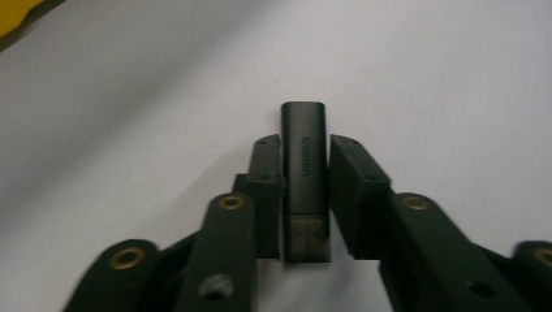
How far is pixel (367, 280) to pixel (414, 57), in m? ~0.107 m.
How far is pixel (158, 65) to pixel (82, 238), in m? ~0.079 m.
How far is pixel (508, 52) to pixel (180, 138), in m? ~0.166 m.
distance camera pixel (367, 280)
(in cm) ~10.0 cm.
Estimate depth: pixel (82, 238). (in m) ~0.100 m.
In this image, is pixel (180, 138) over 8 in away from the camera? Nope.
